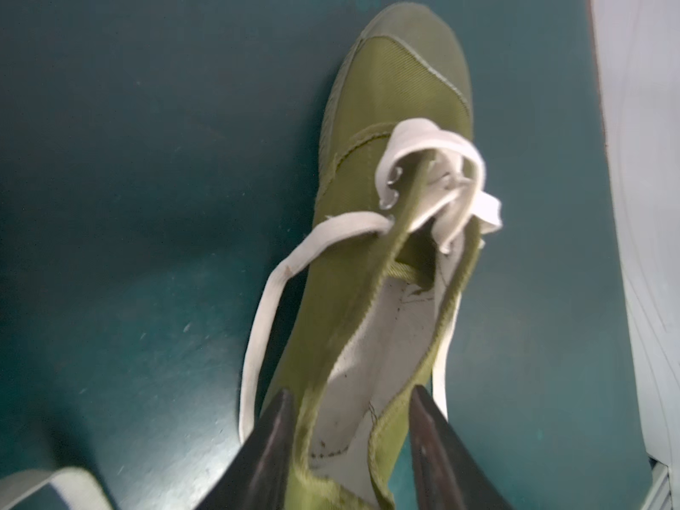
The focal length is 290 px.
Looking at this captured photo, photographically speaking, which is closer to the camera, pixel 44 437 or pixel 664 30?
pixel 44 437

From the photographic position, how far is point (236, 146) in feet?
0.49

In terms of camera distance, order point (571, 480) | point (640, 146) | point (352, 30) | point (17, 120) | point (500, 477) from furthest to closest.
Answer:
1. point (640, 146)
2. point (571, 480)
3. point (500, 477)
4. point (352, 30)
5. point (17, 120)

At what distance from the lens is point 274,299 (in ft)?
0.52

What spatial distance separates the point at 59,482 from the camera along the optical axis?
124 mm

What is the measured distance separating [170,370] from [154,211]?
0.234ft

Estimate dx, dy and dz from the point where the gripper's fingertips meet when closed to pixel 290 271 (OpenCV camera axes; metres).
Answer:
(-0.030, -0.040, 0.057)

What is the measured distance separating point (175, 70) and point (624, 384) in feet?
1.83

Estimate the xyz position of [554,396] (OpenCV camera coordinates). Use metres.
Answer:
(0.222, 0.137, 0.290)

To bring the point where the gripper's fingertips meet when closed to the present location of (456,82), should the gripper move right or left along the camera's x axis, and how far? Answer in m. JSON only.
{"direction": "right", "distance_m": 0.059}

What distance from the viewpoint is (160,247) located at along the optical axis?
137 mm

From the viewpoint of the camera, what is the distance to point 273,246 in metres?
0.16

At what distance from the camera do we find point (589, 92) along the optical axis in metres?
0.31

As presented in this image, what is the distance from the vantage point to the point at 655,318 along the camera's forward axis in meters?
0.38

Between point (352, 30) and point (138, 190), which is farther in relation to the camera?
point (352, 30)

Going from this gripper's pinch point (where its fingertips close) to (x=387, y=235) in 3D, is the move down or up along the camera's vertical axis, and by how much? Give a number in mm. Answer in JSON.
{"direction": "up", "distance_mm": 54}

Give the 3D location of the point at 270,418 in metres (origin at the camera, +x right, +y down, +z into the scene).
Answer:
(-0.019, 0.042, 0.081)

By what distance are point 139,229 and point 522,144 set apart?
0.989 feet

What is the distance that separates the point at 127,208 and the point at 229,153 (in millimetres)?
51

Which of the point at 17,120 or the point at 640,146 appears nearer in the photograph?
the point at 17,120

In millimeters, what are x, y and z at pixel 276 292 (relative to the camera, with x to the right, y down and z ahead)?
(-34, 19, 158)

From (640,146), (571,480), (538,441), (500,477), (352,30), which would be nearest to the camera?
(352,30)

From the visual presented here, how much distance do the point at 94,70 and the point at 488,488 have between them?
0.632 ft

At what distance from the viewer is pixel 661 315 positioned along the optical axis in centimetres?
37.4

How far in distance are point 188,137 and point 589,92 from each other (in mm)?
419

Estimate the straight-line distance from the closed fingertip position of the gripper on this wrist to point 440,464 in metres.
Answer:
0.03

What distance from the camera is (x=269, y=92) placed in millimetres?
155
